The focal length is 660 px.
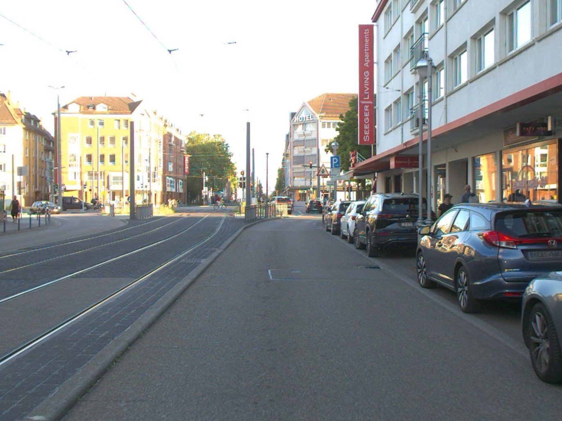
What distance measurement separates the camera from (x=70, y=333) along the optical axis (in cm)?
723

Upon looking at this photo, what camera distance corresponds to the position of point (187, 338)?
745cm

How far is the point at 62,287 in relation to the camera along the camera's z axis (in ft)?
36.5

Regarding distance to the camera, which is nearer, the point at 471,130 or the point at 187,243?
the point at 471,130

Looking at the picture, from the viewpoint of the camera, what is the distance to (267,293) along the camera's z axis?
36.1 feet

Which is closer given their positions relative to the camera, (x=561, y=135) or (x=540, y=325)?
(x=540, y=325)

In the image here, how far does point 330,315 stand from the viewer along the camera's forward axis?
8.99 metres

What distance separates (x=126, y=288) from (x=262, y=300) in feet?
8.03

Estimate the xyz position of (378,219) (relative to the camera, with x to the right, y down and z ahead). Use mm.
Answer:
(2509, 221, 17028)

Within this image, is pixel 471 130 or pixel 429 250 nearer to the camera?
pixel 429 250

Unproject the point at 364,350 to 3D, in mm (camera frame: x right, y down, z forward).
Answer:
(865, 1381, 6857)

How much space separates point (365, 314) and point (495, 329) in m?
1.86

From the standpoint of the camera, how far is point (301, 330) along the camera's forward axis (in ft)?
25.7

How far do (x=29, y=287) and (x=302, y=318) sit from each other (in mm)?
5005

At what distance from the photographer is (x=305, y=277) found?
13.1 meters

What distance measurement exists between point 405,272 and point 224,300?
521cm

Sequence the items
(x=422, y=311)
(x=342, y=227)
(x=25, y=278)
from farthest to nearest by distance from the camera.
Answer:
(x=342, y=227) > (x=25, y=278) > (x=422, y=311)

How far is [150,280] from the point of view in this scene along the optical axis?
39.4ft

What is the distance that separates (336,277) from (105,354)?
7.39m

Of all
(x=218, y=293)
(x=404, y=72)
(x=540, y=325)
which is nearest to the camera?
(x=540, y=325)

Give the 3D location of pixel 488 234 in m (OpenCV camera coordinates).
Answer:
(2.70, 0.30, 8.59)

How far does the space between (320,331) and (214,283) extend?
15.3 ft

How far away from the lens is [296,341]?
7.22 meters
